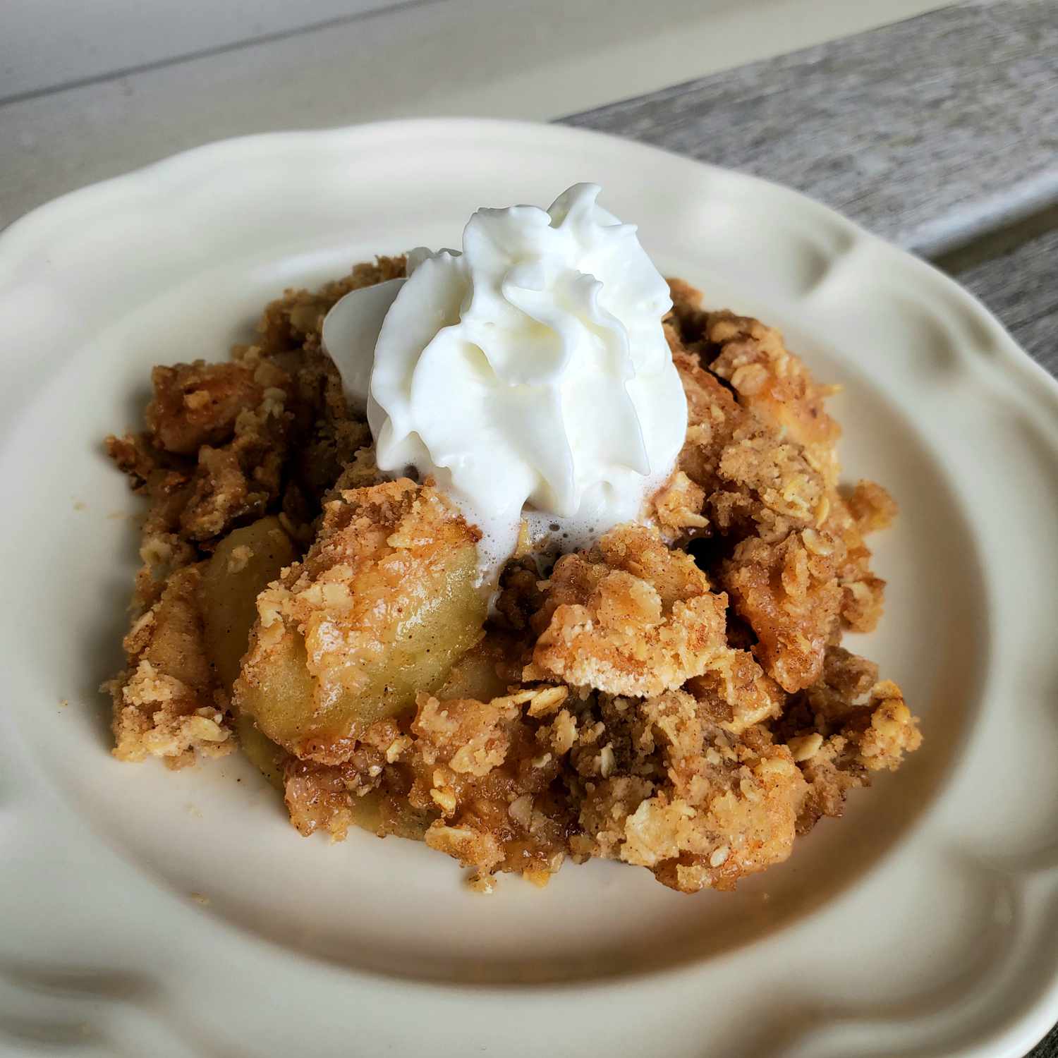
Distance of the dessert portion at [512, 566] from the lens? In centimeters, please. That's 24.3 centimeters.
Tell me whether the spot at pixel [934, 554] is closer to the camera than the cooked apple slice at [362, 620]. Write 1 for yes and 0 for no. 0
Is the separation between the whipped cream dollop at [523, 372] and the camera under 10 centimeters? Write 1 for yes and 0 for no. 0
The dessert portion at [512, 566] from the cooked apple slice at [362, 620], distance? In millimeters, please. That's roughly 30 millimeters.
